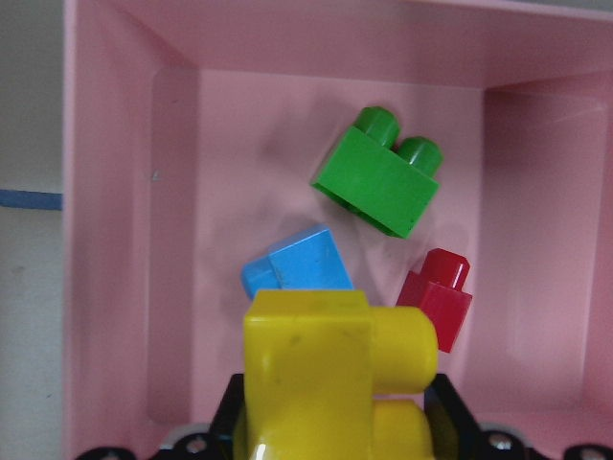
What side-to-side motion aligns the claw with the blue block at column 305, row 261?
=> 1.5 centimetres left.
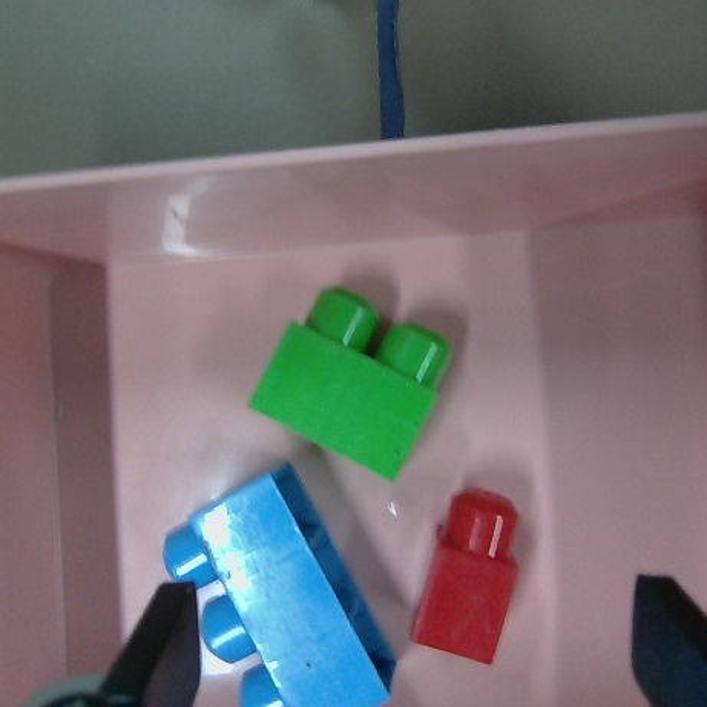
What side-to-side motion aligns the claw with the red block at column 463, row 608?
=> 2.6 centimetres right.
